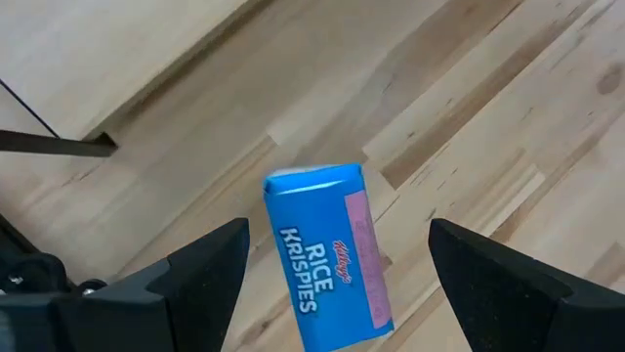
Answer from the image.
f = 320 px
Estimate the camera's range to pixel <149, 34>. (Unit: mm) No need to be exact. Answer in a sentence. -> Relative to the camera, pixel <149, 34> sits at a depth of 183 millimetres.
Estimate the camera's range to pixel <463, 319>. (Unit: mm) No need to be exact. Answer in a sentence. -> Relative to the camera, pixel <463, 319> sits at a depth of 87 millimetres.
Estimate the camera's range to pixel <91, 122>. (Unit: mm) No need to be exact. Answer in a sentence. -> Relative to the camera, pixel <91, 122> sits at a depth of 178 millimetres.
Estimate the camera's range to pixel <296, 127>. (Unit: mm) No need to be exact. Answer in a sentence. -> Relative to the camera, pixel <296, 127> sits at a depth of 247 millimetres.
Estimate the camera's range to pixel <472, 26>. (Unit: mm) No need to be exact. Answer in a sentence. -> Relative to the camera, pixel <472, 26> sits at a depth of 276 millimetres.
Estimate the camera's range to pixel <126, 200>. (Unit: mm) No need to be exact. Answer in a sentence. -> Relative to the camera, pixel <126, 200> sits at a depth of 224 millimetres.
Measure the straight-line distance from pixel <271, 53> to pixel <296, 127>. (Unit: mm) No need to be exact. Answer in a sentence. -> The straight-line distance between pixel <271, 53> and pixel <296, 127> is 59 millimetres.
